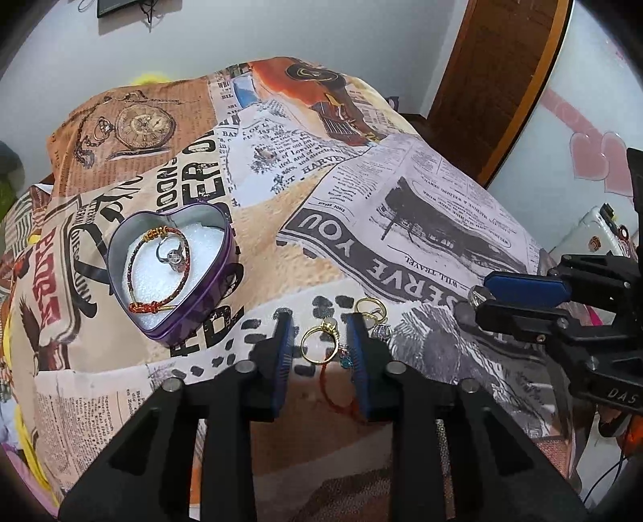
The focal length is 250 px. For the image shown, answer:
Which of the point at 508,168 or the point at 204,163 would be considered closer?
the point at 204,163

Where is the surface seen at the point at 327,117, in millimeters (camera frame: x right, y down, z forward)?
(9, -246, 380)

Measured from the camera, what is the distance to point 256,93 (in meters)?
0.489

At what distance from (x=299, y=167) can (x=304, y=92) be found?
37.5cm

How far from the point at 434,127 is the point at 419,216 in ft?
6.829

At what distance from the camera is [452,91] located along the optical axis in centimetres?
142.3

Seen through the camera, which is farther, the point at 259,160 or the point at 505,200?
the point at 505,200

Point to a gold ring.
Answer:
(320,341)

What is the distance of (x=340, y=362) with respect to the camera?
11.5 centimetres

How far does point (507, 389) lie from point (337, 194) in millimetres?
181

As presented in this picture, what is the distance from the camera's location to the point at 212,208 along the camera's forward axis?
0.163 metres

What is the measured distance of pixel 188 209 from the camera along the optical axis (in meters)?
0.163

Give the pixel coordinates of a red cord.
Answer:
(328,388)

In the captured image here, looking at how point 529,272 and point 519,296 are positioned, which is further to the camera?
point 529,272

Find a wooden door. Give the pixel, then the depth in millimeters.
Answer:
(494, 80), 1058 millimeters

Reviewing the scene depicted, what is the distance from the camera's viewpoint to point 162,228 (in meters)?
0.156

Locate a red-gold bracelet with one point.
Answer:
(141, 263)

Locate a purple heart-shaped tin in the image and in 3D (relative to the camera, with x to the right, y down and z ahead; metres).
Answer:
(201,299), at (-0.075, 0.026, 0.140)

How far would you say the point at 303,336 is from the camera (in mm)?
121

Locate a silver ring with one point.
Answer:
(174,254)

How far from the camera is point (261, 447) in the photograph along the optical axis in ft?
0.273

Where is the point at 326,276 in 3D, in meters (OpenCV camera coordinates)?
(0.002, 0.010, 0.142)

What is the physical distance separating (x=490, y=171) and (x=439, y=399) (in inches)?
51.05
